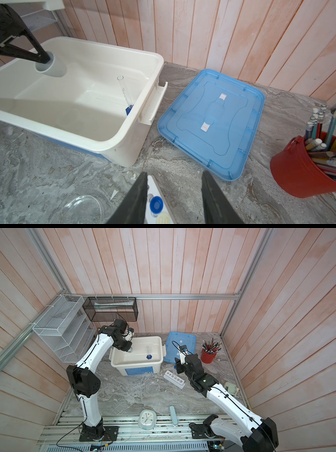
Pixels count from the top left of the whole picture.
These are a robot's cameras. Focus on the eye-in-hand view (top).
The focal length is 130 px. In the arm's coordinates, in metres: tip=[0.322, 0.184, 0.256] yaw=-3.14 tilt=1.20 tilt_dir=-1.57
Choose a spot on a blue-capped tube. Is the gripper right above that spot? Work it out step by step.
Blue-capped tube: at (156, 204)
Spot straight below the gripper: (173, 212)
Offset right in the image ≈ -0.019 m
Offset up in the image ≈ -0.005 m (measured in the arm's xy plane; from this camera angle, the point appears above the landing spot)
Image right, in the arm's axes = (cos(yaw), sin(yaw)) = (cos(-3.14), sin(-3.14)) = (-1.000, -0.002)
Image up, in the arm's axes = (-sin(yaw), cos(yaw)) = (0.002, -1.000)
Move = offset right * image right + offset up * image up = -0.019 * (-1.000, -0.002) + (-0.005) * (0.002, -1.000) = (0.019, 0.005) m
New position = tip + move = (0.322, 0.184) + (0.019, 0.005) = (0.341, 0.189) m
Distance to move = sqrt(0.019^2 + 0.005^2) = 0.01965 m
Lined up (within 0.02 m)? 0.01965 < 0.02, so yes
